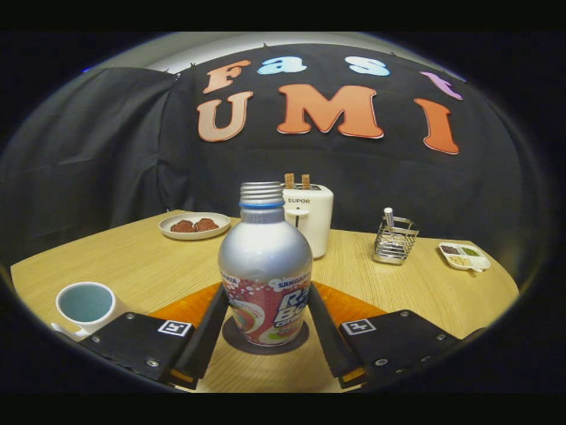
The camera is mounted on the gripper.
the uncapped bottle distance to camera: 10.2 cm
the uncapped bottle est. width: 5.8 cm
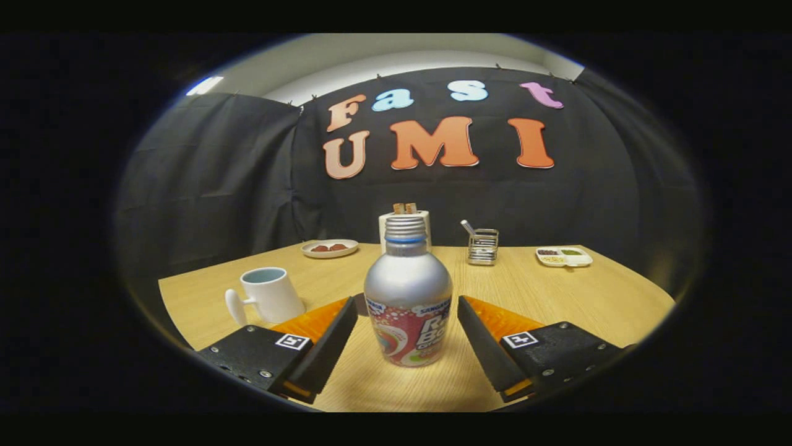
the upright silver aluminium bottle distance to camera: 13.4 cm
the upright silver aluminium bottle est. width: 6.8 cm
